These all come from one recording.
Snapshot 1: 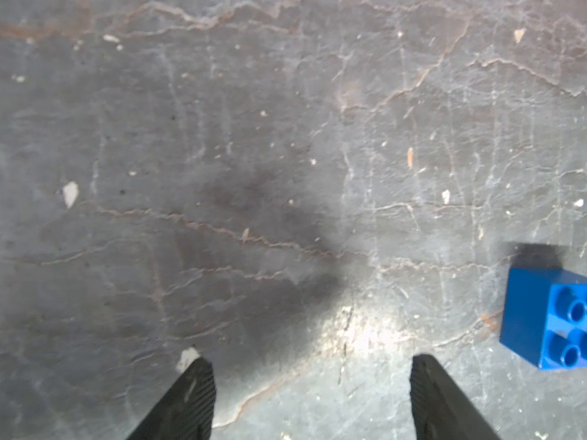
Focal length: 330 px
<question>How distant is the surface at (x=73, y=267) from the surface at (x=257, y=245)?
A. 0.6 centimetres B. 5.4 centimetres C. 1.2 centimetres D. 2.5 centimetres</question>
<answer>B. 5.4 centimetres</answer>
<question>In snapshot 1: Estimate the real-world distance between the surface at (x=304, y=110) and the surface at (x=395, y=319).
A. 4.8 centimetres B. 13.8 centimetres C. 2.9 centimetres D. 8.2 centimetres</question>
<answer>D. 8.2 centimetres</answer>
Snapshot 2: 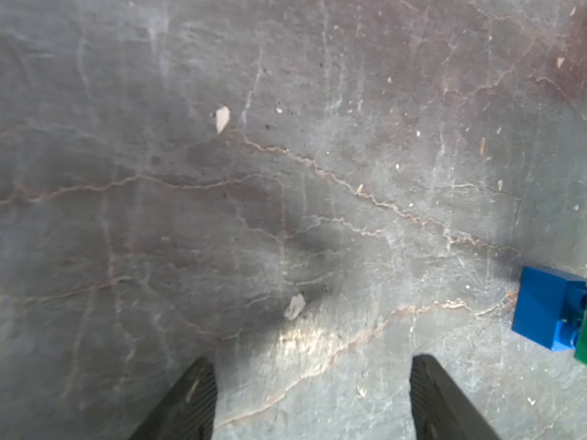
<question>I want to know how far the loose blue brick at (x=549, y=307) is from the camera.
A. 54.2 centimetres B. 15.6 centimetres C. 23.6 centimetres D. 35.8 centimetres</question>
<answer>B. 15.6 centimetres</answer>
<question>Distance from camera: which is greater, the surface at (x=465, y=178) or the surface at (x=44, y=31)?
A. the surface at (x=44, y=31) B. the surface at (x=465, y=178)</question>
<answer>B. the surface at (x=465, y=178)</answer>
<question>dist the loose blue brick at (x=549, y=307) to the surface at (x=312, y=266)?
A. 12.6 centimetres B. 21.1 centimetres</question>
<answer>A. 12.6 centimetres</answer>
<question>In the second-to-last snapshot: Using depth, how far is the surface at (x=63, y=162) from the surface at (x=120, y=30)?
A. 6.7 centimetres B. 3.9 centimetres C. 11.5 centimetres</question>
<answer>B. 3.9 centimetres</answer>
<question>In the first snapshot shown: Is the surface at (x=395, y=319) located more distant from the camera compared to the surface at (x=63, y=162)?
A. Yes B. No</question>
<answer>A. Yes</answer>
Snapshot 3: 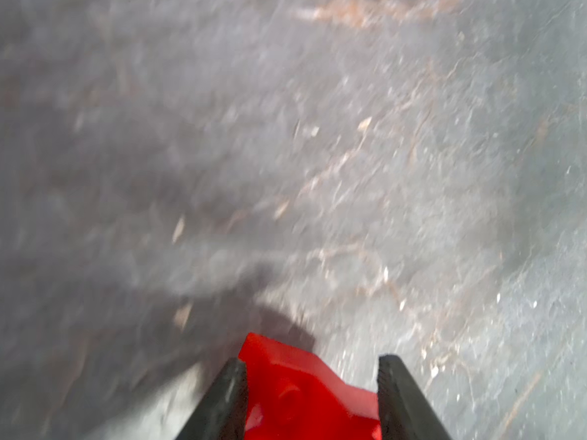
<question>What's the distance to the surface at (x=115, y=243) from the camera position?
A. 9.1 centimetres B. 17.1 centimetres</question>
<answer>A. 9.1 centimetres</answer>
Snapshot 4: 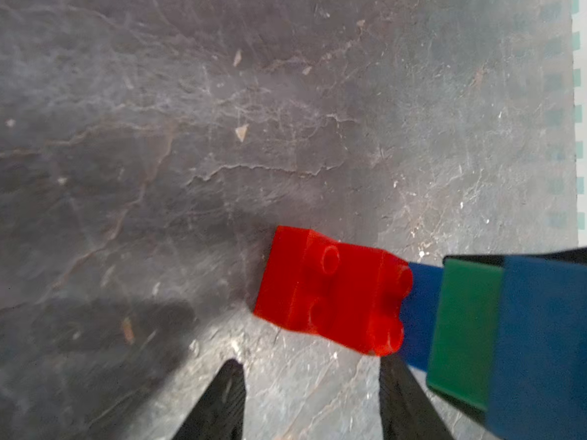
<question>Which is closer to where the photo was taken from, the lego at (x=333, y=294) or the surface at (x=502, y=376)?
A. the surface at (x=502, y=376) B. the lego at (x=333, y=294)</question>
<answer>A. the surface at (x=502, y=376)</answer>
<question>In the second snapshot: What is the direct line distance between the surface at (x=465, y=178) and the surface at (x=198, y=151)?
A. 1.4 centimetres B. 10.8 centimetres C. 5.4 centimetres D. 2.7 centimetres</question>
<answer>B. 10.8 centimetres</answer>
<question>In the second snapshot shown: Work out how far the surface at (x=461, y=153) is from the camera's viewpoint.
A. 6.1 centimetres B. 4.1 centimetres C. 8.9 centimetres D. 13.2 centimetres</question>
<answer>D. 13.2 centimetres</answer>
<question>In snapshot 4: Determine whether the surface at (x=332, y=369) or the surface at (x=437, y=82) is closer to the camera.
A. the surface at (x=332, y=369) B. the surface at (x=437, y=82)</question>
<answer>A. the surface at (x=332, y=369)</answer>
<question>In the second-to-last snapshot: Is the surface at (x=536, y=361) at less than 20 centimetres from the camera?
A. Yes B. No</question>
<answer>B. No</answer>
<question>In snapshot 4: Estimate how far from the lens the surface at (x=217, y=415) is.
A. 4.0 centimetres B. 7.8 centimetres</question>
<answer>B. 7.8 centimetres</answer>
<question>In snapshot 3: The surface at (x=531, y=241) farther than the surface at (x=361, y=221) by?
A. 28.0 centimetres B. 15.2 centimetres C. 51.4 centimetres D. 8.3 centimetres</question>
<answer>D. 8.3 centimetres</answer>
